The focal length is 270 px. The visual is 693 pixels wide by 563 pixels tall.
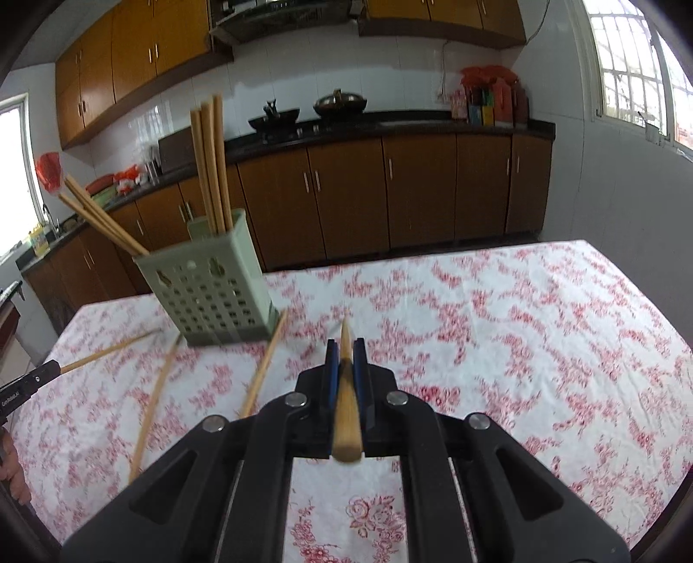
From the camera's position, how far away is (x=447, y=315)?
0.298 m

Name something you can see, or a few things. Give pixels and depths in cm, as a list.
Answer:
- pale green perforated utensil holder (208, 290): 25.1 cm

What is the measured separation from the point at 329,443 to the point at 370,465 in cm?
14.4

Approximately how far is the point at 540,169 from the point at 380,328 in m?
1.698

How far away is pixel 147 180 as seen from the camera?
5.063ft

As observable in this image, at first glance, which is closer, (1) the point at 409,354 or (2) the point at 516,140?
(1) the point at 409,354

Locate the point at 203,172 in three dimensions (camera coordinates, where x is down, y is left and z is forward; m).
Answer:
(-0.079, 0.102, 0.160)

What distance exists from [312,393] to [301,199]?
1.347m

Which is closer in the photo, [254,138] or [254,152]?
[254,152]

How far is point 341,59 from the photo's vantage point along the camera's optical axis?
130.5cm

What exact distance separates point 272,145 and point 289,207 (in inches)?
13.71

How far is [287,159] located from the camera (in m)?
1.203

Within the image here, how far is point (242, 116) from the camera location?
1.482 metres

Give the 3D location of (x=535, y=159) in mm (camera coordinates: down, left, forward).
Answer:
(-760, -1173, 1201)

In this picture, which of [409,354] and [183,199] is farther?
[183,199]

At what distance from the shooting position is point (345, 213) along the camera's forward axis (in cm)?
139.4

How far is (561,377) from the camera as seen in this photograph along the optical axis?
19.3 cm

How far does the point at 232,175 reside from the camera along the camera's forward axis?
121.7 cm
